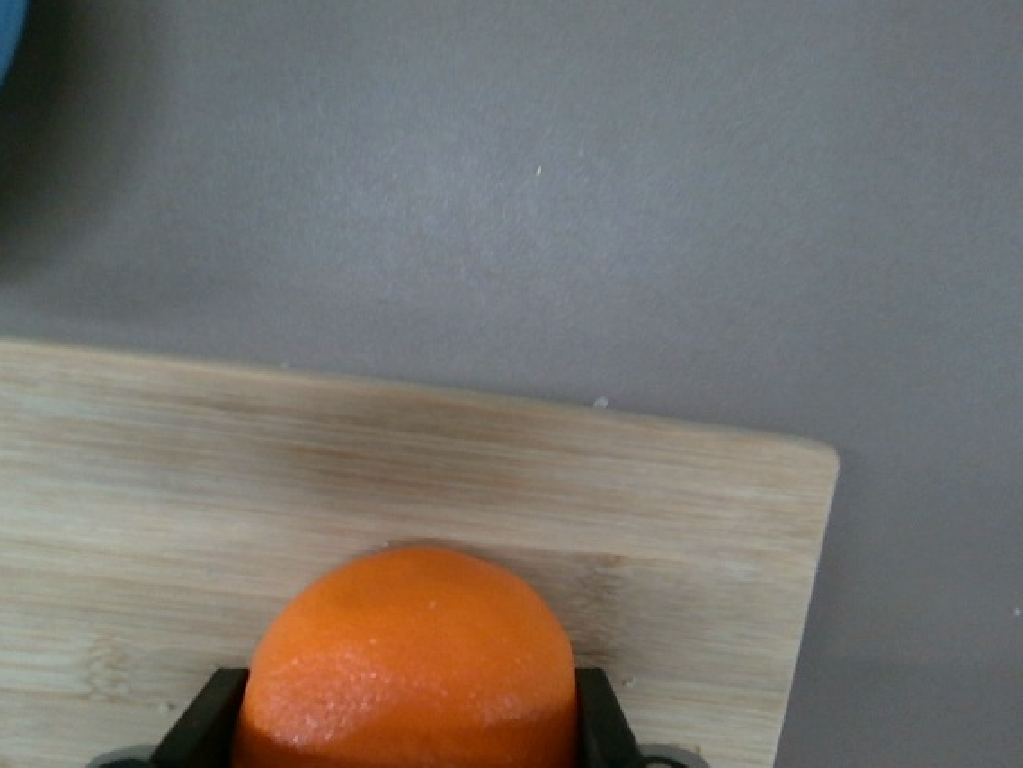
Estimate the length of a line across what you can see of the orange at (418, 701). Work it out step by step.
True span ~ 6.5 cm
Edges: (243, 701), (576, 701)
Span in pixels = 576 - 243 = 333 px
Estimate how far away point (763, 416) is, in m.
0.187
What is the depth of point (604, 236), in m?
0.180
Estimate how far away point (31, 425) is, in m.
0.169
